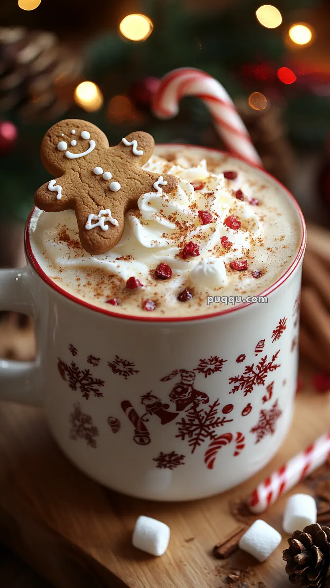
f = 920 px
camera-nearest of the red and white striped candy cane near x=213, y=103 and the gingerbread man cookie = gingerbread man cookie
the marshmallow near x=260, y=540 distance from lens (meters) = 0.288
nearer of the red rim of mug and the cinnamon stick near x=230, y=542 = red rim of mug
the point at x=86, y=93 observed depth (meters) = 0.422
